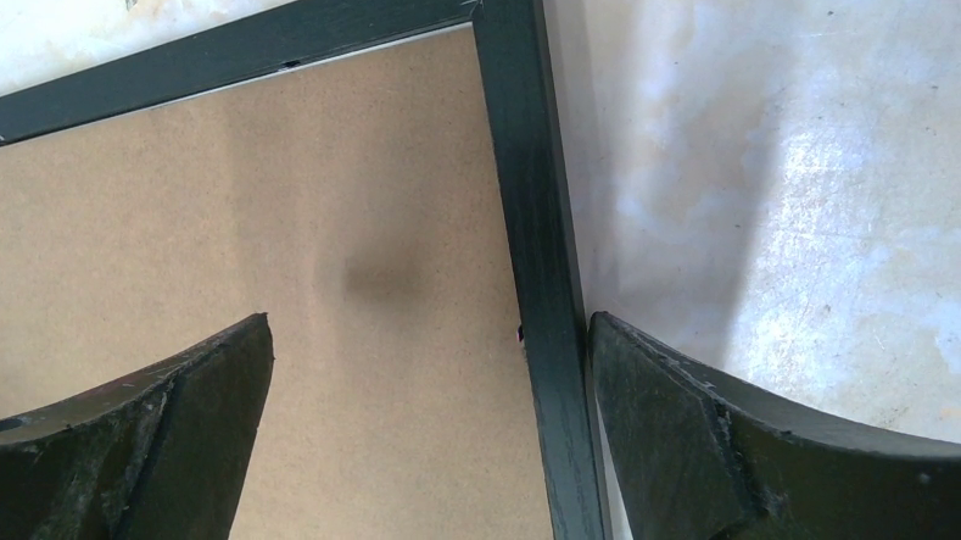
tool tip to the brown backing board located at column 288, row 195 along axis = 1.7 in
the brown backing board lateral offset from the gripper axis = 1.8 in to the left
